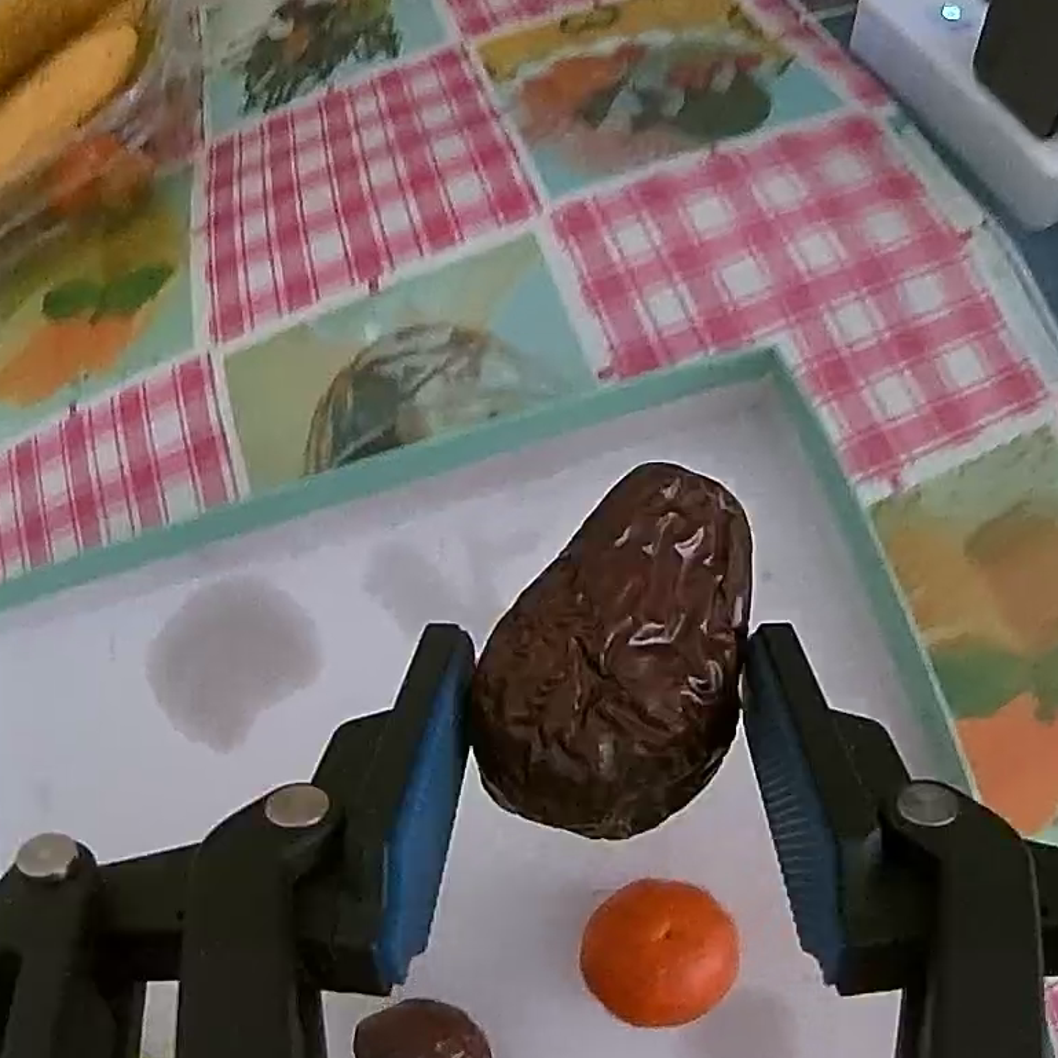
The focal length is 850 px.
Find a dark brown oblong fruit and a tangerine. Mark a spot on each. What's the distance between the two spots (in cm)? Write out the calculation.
Dark brown oblong fruit: pixel (607, 680), depth ≈ 10.5 cm
Tangerine: pixel (661, 948), depth ≈ 15.6 cm
Gap in the image plane ≈ 8.0 cm
Depth gap = 15.6 - 10.5 = 5.1 cm
Total distance = sqrt(gap in the image plane^2 + depth gap^2) = sqrt(8.0^2 + 5.1^2) = 9.5 cm
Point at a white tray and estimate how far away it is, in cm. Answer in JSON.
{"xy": [256, 625], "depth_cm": 22.8}
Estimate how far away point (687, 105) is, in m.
0.290
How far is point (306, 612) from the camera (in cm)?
22.9
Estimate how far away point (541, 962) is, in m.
0.181
